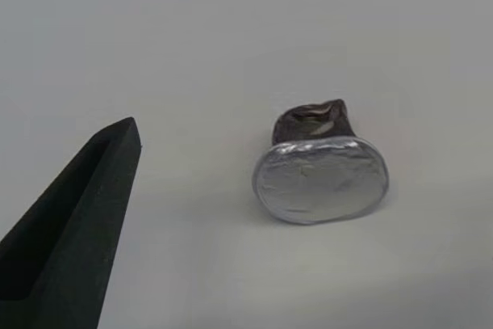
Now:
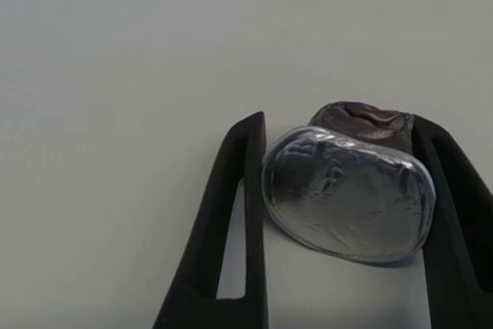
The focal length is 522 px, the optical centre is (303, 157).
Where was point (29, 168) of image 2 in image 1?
hidden
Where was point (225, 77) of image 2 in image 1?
[210, 101]
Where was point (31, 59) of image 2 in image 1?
[63, 117]
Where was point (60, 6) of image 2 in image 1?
[75, 70]
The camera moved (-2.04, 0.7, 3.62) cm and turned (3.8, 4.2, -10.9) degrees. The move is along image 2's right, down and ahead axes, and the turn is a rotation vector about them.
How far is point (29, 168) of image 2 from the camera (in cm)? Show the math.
In image 1: hidden, so can't triangulate
Depth: about 12.6 cm
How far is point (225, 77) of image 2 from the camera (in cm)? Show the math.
In image 1: (210, 101)
Lens distortion: small
With the camera's turn undone = (210, 101) rotated by (-3.8, -4.2, 10.9) degrees = (180, 115)
Shift in x = 180 - 225 = -45 px
Pixels from centre = 180 - 303 = -123 px
Depth = (focal length * move right - pixels from centre * move ahead) / shift = (522 * (-2.04) - (-123) * 3.62) / (-45) = (-1064.88 - (-445.26)) / (-45) = -619.62 / (-45) = 13.8 cm
